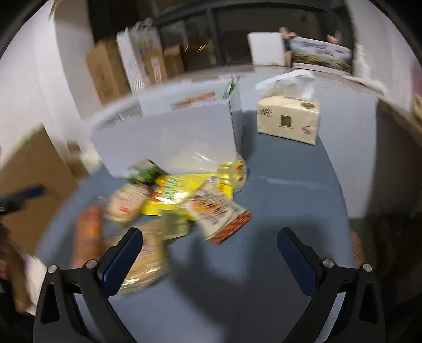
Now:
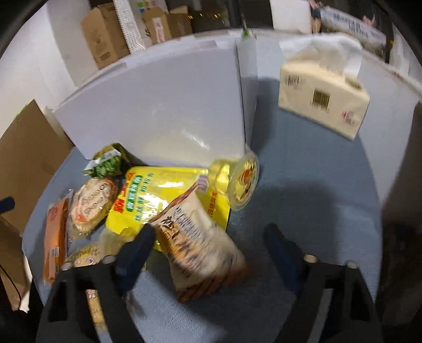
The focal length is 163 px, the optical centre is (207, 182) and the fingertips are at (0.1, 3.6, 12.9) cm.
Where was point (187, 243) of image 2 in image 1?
[212, 203]
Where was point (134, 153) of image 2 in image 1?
[162, 166]
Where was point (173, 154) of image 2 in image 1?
[189, 166]
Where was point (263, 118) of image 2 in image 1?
[247, 140]
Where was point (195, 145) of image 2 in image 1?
[203, 160]
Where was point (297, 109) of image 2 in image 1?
[271, 130]
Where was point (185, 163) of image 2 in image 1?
[198, 171]
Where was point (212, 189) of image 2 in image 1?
[220, 182]
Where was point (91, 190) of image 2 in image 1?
[129, 192]
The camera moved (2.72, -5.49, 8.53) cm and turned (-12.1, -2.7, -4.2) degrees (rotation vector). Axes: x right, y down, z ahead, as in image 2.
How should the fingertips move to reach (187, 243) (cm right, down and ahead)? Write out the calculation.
Same point in image 1: (212, 203)
Lens distortion: small
Corrected for the turn = (212, 203) rotated by (12.1, 2.7, 4.2) degrees = (219, 169)
Shift in y = 169 - 243 = -74 px
Pixels from centre = 169 - 182 = -13 px
Depth = (focal length · move down - pixels from centre · move ahead) / shift = (163 · (-5.49) - (-13) · 8.53) / (-74) = (-894.87 - (-110.89)) / (-74) = -783.98 / (-74) = 10.6 cm
Right of the camera ≈ -1.4 cm
Down from the camera ≈ 4.2 cm
Offset = (right, down, depth) - fingertips = (-1.4, 4.2, 10.6) - (0.1, 3.6, 12.9) = (-1.5, 0.6, -2.3) cm
Would closing now pinch that exact spot? yes
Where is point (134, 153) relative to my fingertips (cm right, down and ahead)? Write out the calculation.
Same point in image 1: (162, 166)
Lens distortion: too large to triangulate
Depth ≈ 17.6 cm
Right of the camera ≈ -8.7 cm
Down from the camera ≈ -3.5 cm
Offset = (right, down, depth) - fingertips = (-8.7, -3.5, 17.6) - (0.1, 3.6, 12.9) = (-8.8, -7.1, 4.7) cm
Would closing now pinch that exact spot? no
